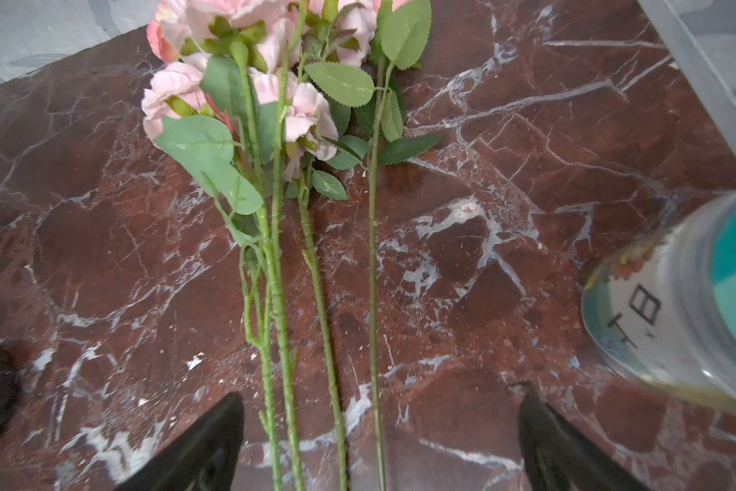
[request] Which side of the fingers is the round jar at (692,297) on, and how far over?
Options: 116 millimeters left | 116 millimeters right
[reply] 116 millimeters right
[request] How far apart are the fingertips and the pink flowers at (267,85)?
Options: 189 millimeters | 100 millimeters
[reply] 189 millimeters
[request] Compute the distance along the gripper's forward axis from the finger tips to the round jar at (692,297).
[reply] 22 millimeters
[request] Find how much the round jar at (692,297) is above or below the end effector axis, per the wrist camera.
Options: 26 millimeters down | 26 millimeters up
[reply] 26 millimeters up
